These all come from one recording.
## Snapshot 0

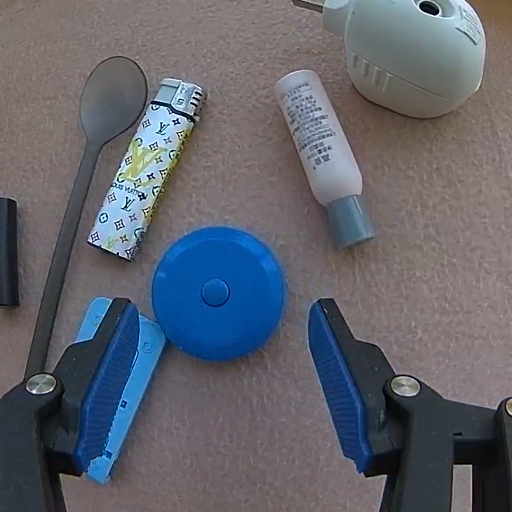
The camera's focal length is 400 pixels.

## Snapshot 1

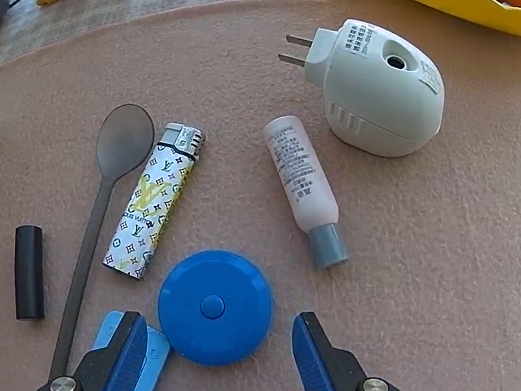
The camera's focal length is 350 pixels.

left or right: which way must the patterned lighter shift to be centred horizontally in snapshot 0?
right

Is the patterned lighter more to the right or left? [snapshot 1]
left

